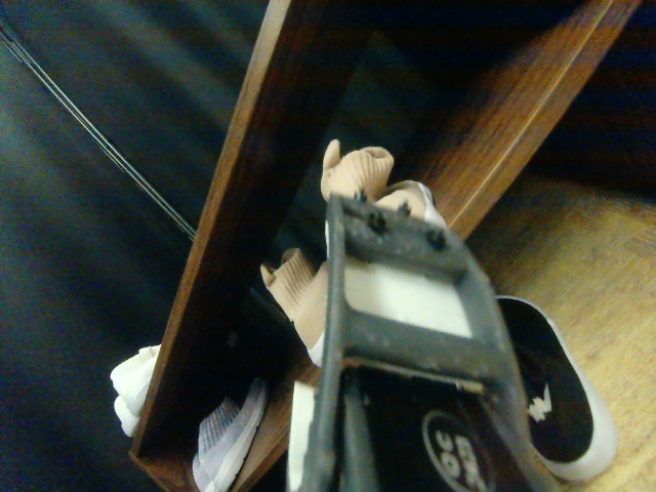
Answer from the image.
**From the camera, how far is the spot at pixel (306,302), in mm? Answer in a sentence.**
The z-distance from the camera to the spot at pixel (306,302) is 196 mm.

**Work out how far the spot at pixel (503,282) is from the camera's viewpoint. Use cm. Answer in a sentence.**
In camera coordinates, the spot at pixel (503,282) has a depth of 25.3 cm.

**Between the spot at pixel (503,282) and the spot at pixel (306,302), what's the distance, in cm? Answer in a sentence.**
The spot at pixel (306,302) lies at a distance from the spot at pixel (503,282) of about 17.2 cm.

